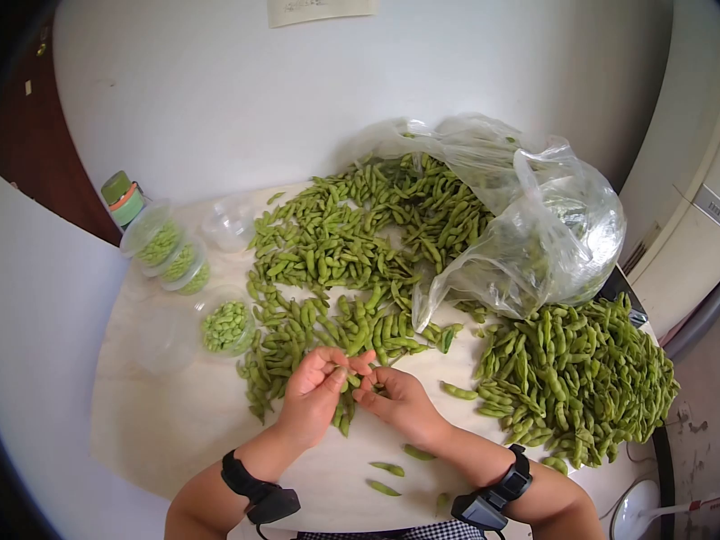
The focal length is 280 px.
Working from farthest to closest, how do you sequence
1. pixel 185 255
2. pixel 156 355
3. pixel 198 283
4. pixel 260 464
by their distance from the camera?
1. pixel 198 283
2. pixel 185 255
3. pixel 156 355
4. pixel 260 464

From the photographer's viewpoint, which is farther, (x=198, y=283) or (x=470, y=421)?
(x=198, y=283)

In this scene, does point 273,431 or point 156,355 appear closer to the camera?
point 273,431

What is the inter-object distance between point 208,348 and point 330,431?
0.211 m

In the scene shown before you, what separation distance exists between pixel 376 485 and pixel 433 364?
0.184 meters

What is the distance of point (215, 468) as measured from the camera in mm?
231

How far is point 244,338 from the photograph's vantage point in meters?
0.364

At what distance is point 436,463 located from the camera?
0.272 m

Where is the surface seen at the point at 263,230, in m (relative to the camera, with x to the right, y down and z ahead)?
(-0.198, -0.080, 0.539)

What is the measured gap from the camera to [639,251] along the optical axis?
1.470ft

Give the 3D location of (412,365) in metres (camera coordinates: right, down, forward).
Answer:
(0.070, 0.132, 0.360)

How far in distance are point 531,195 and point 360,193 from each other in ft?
1.203

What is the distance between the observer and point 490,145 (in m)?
0.441

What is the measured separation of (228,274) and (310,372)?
0.991 feet

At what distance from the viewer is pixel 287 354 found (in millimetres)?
377

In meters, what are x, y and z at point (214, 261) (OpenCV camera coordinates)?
(-0.288, -0.015, 0.494)

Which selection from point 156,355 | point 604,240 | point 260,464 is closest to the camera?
point 260,464

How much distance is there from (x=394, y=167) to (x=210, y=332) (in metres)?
0.470

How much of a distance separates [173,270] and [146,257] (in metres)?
0.060

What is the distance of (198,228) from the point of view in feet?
1.663

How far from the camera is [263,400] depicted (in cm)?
33.8

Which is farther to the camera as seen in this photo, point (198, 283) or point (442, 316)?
point (198, 283)

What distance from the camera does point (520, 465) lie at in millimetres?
208
